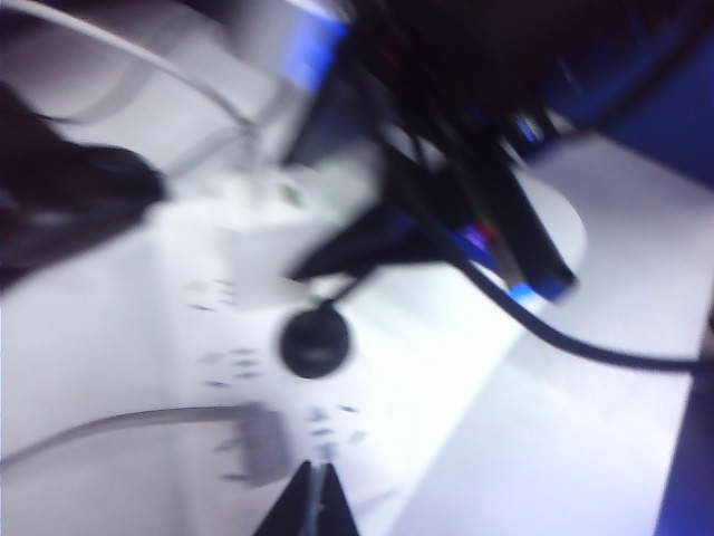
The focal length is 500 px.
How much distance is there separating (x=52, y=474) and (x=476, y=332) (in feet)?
0.75

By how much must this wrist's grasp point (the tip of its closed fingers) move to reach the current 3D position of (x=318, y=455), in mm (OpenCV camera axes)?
(-12, 43, 127)

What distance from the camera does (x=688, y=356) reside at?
1.264 ft

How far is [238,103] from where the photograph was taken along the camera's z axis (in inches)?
15.88

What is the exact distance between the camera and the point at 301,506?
0.08 metres

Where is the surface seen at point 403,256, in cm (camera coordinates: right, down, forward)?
(1.4, -0.5, 19.5)

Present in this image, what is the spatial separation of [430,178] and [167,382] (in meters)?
0.18

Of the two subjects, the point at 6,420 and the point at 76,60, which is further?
the point at 76,60

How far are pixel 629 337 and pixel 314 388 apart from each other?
26.8cm

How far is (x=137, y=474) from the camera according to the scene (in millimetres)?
235

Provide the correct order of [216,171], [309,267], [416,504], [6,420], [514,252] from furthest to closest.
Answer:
1. [216,171]
2. [416,504]
3. [6,420]
4. [309,267]
5. [514,252]

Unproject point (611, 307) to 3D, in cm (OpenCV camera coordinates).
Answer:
(19.3, 3.0, 40.1)

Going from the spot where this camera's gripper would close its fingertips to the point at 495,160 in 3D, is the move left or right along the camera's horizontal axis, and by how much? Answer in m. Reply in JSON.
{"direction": "right", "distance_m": 0.052}

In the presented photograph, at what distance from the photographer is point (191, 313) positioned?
255mm

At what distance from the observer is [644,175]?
0.51 metres

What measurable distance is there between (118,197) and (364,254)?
17.0 centimetres

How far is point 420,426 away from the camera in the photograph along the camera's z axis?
10.44 inches

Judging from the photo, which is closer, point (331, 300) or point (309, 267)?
point (309, 267)

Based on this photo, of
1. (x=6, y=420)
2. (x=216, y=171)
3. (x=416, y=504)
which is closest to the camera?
(x=6, y=420)

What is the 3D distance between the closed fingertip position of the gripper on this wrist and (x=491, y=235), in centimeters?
9.4

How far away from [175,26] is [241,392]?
36.8 centimetres

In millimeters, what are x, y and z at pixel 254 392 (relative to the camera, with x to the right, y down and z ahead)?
(-52, 57, 235)

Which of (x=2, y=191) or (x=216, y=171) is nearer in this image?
(x=2, y=191)

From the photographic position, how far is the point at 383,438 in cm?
23.2

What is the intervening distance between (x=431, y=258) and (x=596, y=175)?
0.38m

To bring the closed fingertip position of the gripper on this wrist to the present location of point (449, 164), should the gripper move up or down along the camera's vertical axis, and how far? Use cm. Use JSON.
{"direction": "up", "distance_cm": 7.2}

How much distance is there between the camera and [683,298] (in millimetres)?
419
